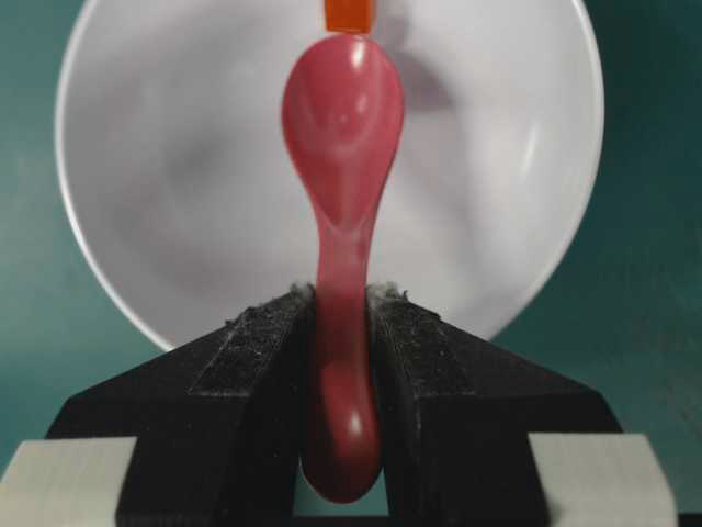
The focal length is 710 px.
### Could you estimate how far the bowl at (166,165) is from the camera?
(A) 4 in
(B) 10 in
B

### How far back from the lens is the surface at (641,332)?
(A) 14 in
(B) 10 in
B

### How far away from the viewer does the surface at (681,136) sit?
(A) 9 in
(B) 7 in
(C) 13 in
A

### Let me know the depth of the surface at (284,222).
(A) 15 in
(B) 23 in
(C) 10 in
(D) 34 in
C

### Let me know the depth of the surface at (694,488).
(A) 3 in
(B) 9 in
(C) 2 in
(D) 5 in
B

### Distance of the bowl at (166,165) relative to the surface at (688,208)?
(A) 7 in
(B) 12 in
A

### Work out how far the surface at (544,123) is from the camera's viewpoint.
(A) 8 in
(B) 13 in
A

